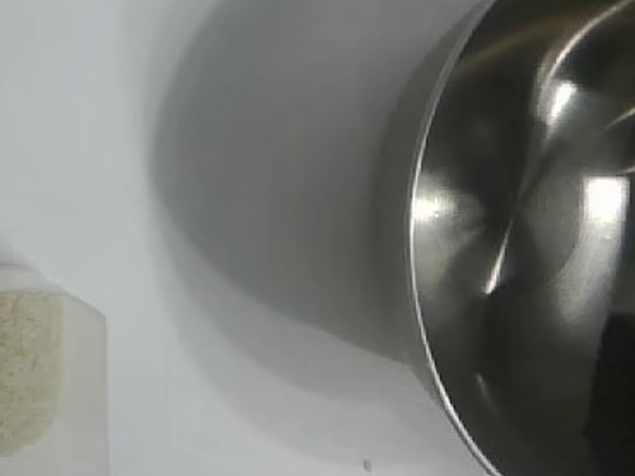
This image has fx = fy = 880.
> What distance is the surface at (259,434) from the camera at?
0.356 m
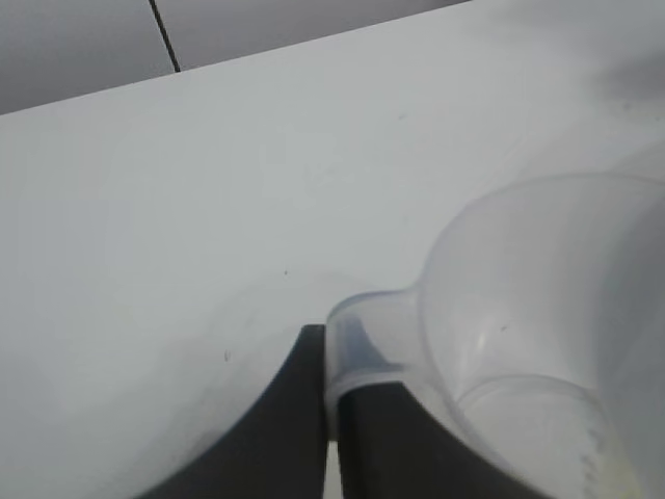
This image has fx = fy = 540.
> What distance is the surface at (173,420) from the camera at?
0.172 m
